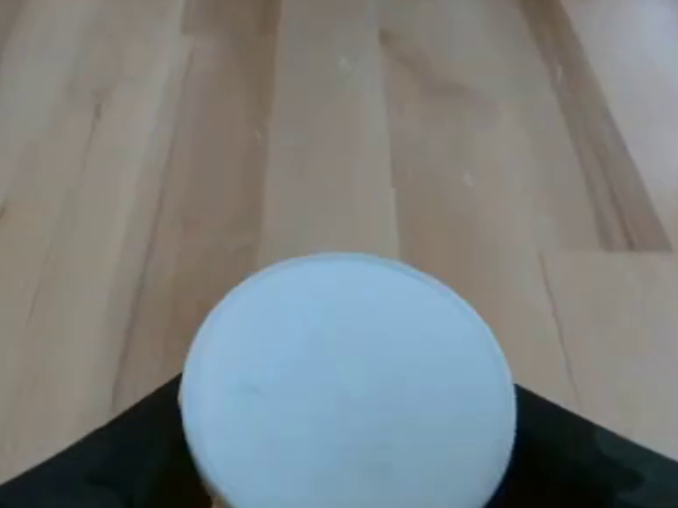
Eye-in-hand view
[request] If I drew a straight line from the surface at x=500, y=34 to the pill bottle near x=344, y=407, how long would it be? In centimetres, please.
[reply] about 23 centimeters
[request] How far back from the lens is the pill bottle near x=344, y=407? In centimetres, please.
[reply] about 7 centimeters
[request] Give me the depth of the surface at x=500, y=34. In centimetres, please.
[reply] about 26 centimeters
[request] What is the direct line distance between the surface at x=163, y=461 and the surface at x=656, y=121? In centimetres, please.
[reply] about 23 centimeters
